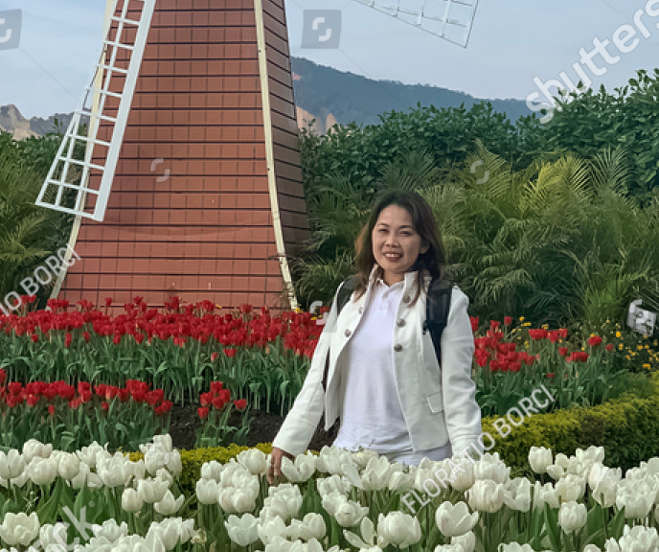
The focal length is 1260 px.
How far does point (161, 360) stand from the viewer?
26.4 ft

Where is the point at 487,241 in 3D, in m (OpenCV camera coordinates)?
(1.81, -0.40, 14.48)

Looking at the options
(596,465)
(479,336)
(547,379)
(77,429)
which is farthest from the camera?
(479,336)

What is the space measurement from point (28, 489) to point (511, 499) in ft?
4.25

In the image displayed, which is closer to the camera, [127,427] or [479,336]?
[127,427]

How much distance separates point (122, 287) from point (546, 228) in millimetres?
5013

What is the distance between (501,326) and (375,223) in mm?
8005

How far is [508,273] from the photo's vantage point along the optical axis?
44.5ft

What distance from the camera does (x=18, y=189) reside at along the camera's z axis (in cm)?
1598

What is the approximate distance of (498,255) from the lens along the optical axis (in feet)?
45.2

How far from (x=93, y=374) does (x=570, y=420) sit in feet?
9.63

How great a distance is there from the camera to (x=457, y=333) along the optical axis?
14.1 ft

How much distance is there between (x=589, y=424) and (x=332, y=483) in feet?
17.0

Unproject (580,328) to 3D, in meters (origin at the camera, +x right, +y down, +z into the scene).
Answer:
(2.64, 0.55, 13.21)

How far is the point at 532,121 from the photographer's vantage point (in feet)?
61.5

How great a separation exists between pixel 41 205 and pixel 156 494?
12954 mm

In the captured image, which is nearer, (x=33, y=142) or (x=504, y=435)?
(x=504, y=435)

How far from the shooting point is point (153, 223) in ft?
49.5

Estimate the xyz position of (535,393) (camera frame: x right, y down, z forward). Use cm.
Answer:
(134, 76, 814)

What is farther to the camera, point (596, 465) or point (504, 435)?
point (504, 435)

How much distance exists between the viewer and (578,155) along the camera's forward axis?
57.7ft

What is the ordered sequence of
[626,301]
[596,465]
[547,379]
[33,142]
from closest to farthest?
[596,465]
[547,379]
[626,301]
[33,142]

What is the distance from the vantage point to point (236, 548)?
9.05 feet
